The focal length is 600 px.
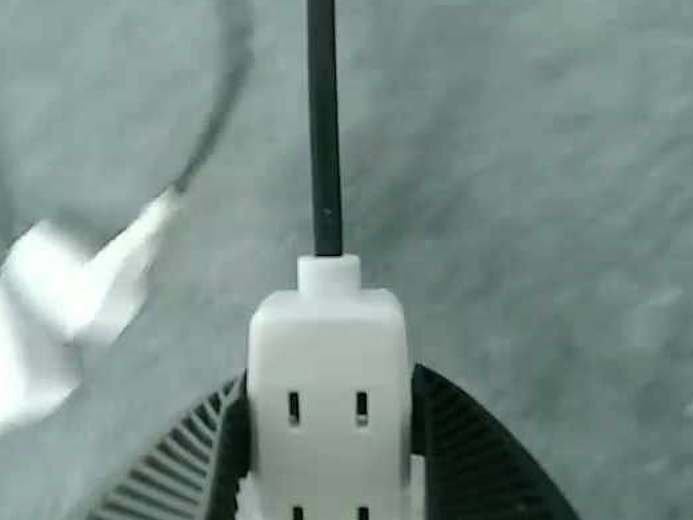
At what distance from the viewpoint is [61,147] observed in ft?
0.69

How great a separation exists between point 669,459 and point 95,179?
0.20 metres

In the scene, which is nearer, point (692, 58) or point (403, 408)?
point (403, 408)

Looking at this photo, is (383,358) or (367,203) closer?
(383,358)

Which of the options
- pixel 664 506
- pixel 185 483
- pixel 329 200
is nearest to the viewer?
pixel 185 483

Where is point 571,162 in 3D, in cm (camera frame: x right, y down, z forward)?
(6.5, -2.8, 17.9)

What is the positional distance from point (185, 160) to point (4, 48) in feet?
0.26

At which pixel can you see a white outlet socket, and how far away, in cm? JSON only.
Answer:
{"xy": [328, 416], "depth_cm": 11.5}

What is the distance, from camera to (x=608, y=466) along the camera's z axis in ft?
0.60

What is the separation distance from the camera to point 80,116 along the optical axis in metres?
0.21

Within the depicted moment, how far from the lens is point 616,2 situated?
17.4cm

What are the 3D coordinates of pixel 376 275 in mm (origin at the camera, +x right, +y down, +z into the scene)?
(10, 5, 193)

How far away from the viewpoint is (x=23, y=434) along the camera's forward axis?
0.748 feet

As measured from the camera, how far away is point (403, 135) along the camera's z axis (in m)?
0.19

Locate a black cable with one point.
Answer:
(320, 96)

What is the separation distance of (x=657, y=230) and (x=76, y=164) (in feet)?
0.62

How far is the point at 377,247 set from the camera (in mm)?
192

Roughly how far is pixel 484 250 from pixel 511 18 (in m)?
0.07

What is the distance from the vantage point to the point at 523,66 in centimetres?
17.9
